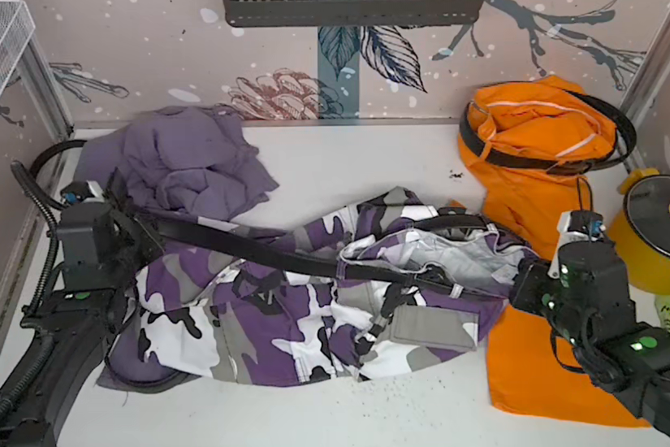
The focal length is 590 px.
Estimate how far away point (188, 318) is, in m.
0.900
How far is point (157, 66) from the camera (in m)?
1.173
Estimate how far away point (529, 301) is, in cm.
75.0
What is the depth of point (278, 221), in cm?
105.7
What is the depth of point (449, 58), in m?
1.171
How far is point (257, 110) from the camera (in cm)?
125.7
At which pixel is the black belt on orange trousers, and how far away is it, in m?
(598, 162), 1.101 m
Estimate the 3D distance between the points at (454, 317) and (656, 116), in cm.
65.6
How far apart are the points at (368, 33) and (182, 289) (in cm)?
58.7
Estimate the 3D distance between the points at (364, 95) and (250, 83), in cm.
23.7
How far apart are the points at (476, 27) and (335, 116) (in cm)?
34.3
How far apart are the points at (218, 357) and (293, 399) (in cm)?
12.8
